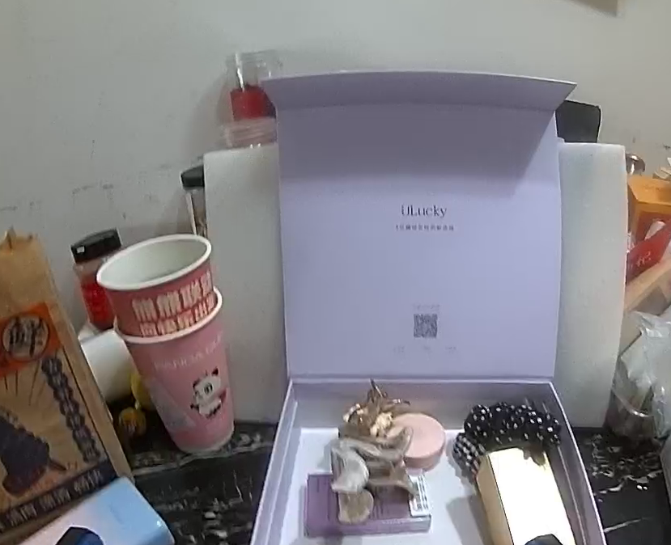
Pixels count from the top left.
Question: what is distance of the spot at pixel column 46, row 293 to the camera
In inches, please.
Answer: The depth is 11.2in.

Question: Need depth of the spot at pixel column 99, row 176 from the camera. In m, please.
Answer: It's 0.544m away.

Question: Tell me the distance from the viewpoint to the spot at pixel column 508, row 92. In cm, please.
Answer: It's 34.7cm away.

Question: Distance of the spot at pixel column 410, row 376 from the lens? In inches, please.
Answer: The spot at pixel column 410, row 376 sits about 15.5in away.

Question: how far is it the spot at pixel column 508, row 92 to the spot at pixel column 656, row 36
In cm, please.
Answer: roughly 48.2cm

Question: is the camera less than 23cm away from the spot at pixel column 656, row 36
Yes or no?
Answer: no

